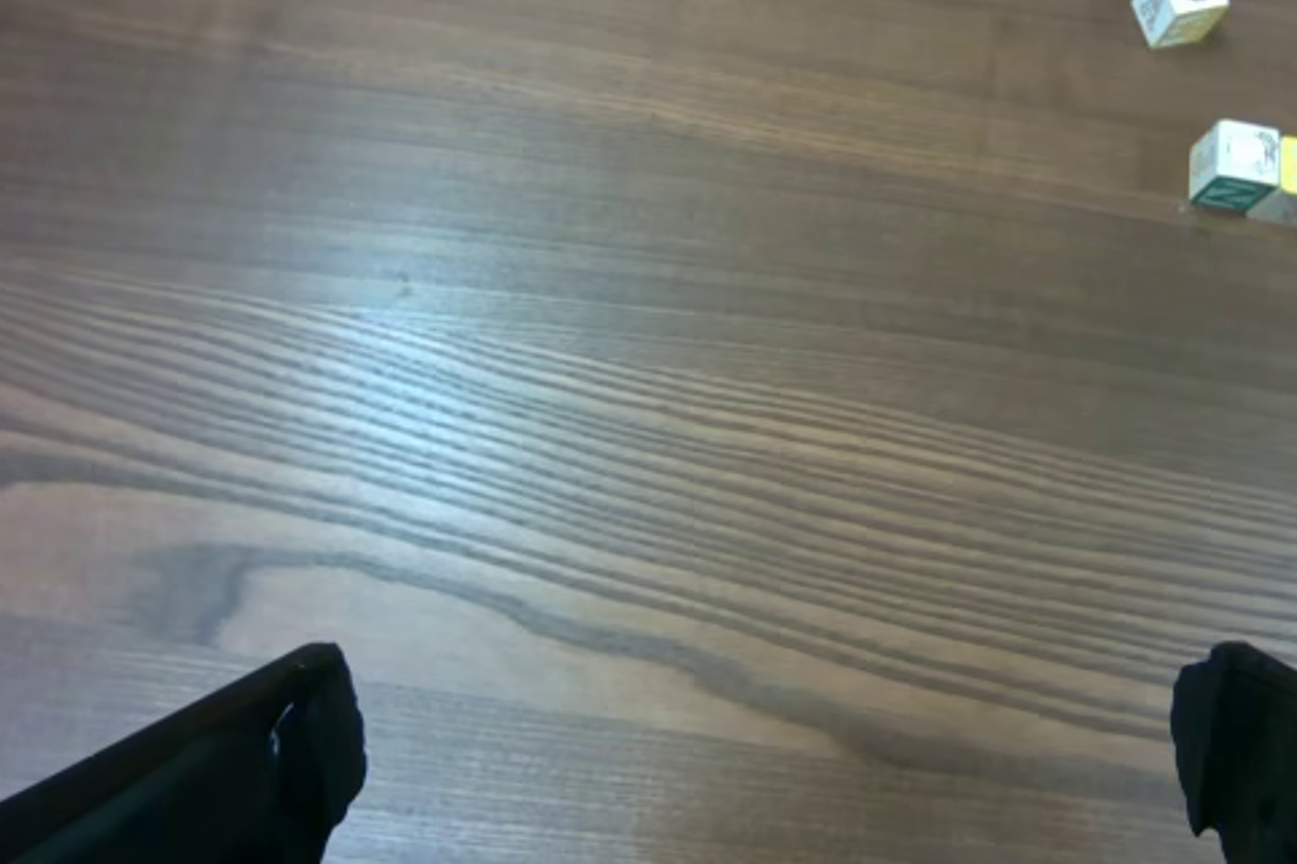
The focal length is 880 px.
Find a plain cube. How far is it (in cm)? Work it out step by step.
Position in the image: (1239, 152)
Opposite edges: (1235, 122), (1235, 208)
Apparent size = 208 − 122 = 86 px
True size ≈ 4.1 cm
Distance from the camera = focal length × true size ÷ apparent size = 880 × 4.1 ÷ 86 = 42.0 cm
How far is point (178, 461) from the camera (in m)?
0.379
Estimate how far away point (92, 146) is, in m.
0.414
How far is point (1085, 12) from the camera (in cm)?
45.9
